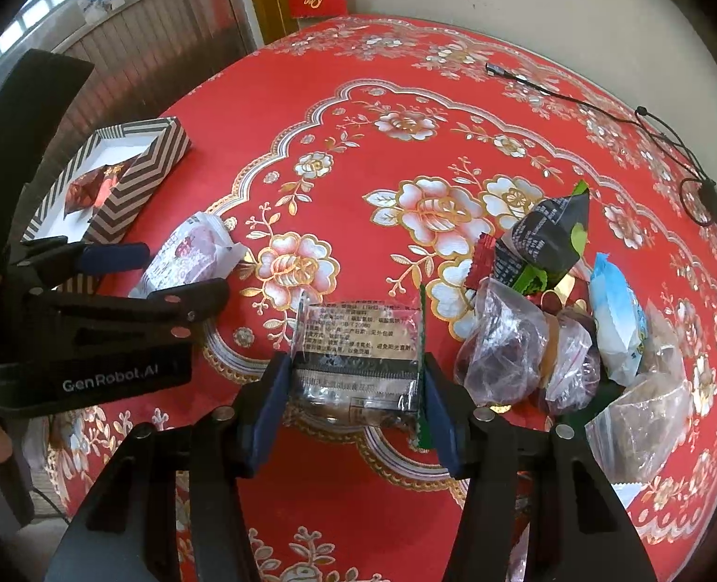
**Question:** Taking 20cm as the threshold, is pixel (238,330) beyond it from the camera?
**Answer:** No

**Question:** Please verify whether the lens is less than 39cm from pixel (163,133).
**Answer:** Yes

**Question:** Now find how far pixel (454,348) is from pixel (552,206). Give it in cm.
**Answer:** 8.2cm

**Question:** Tell me whether pixel (552,206) is closer to the camera than pixel (454,348).
**Answer:** Yes

**Question:** Can you tell how far pixel (572,356) is from the camera, in cm?
**Answer:** 8.4cm

**Question:** I'd like the distance from the camera to pixel (205,410). Give it in cm.
**Answer:** 12.5cm

**Question:** Give me the depth of pixel (353,321). Give it in cm.
**Answer:** 11.4cm

